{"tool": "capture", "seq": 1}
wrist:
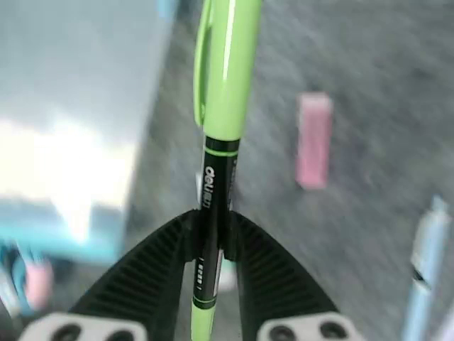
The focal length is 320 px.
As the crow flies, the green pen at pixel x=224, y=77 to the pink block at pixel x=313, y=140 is 5 inches.
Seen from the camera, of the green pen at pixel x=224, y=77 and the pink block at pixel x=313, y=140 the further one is the pink block.
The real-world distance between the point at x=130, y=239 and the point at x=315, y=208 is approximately 5 inches.
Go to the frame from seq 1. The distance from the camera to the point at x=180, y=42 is 8 inches.
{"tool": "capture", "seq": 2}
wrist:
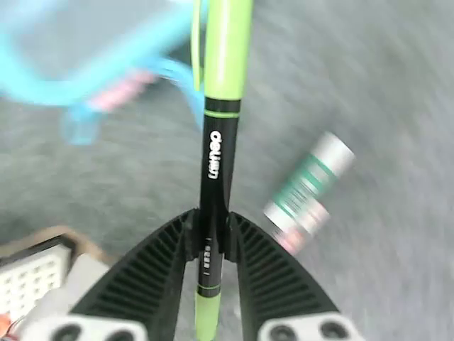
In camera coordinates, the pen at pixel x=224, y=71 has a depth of 4 inches.
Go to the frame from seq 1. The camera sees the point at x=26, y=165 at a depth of 8 inches.
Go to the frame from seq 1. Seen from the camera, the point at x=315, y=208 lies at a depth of 9 inches.
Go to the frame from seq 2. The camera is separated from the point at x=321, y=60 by 10 inches.
